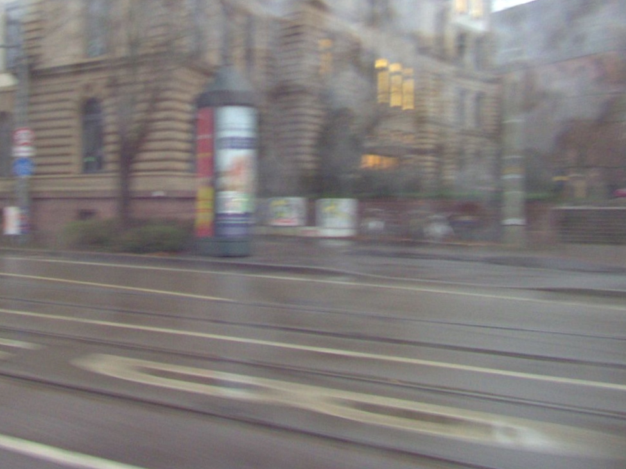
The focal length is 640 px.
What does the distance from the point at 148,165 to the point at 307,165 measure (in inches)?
385

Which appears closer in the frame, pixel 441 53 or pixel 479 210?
pixel 479 210

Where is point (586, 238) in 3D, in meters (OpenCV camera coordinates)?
(9.56, 0.09, 24.94)

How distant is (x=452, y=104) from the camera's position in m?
47.9

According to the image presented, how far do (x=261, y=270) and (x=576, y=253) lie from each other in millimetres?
10340

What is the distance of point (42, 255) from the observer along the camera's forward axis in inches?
704

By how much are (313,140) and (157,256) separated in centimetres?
1141

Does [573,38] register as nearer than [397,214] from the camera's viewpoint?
No

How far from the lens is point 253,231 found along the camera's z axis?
694 inches

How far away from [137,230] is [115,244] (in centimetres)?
82

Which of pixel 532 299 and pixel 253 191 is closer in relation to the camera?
pixel 532 299

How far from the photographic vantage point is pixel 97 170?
25613 mm

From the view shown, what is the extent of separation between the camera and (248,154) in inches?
677

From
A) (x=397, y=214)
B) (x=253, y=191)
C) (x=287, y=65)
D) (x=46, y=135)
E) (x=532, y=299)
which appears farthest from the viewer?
(x=287, y=65)

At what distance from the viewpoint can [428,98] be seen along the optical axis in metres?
44.4

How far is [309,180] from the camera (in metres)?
26.2

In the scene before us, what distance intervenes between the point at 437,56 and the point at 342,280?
1425 inches

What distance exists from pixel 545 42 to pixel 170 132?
17.9 m

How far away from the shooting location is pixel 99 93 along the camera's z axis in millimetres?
24852

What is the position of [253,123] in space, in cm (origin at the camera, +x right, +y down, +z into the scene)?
(-165, -297, 1747)

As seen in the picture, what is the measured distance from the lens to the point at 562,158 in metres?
21.7

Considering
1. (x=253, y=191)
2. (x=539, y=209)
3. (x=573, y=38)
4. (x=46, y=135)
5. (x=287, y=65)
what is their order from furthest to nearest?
(x=287, y=65)
(x=573, y=38)
(x=46, y=135)
(x=539, y=209)
(x=253, y=191)

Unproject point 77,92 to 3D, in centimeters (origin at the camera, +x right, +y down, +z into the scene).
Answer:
(-974, -576, 2521)
